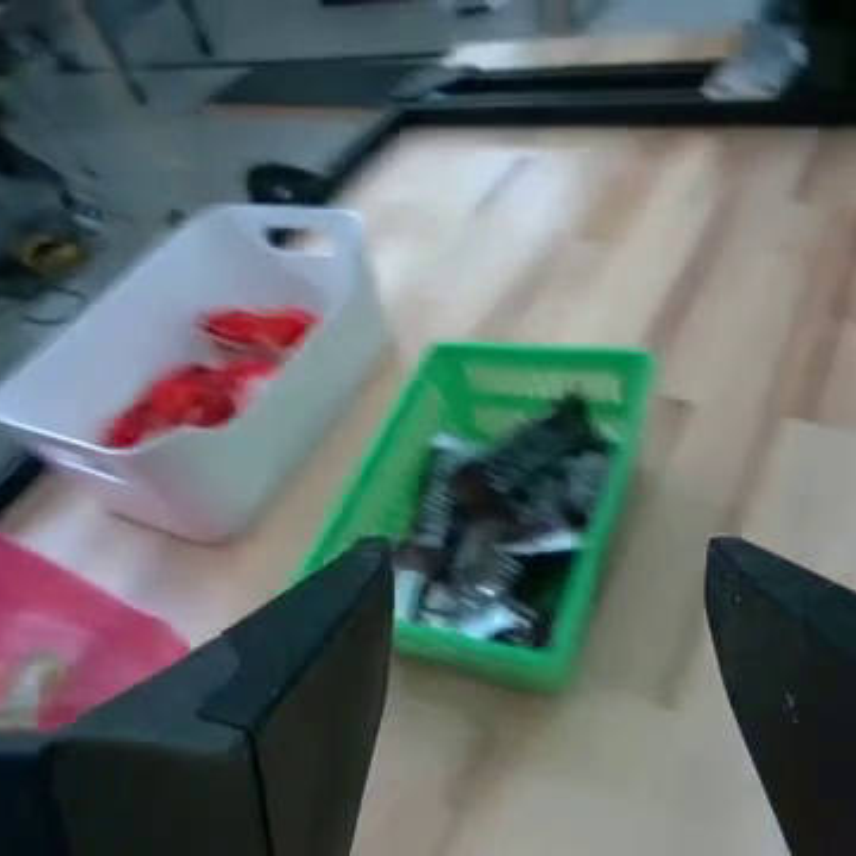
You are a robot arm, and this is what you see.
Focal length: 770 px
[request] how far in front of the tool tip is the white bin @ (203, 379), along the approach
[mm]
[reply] Around 352 millimeters
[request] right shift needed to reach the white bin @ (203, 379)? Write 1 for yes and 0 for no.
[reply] 0
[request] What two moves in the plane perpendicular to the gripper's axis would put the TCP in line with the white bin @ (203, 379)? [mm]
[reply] Left 180 millimeters / down 72 millimeters
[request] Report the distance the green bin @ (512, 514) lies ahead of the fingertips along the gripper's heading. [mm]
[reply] Around 202 millimeters
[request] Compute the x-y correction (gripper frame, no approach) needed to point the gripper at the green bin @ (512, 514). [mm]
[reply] Right 2 millimeters / down 89 millimeters
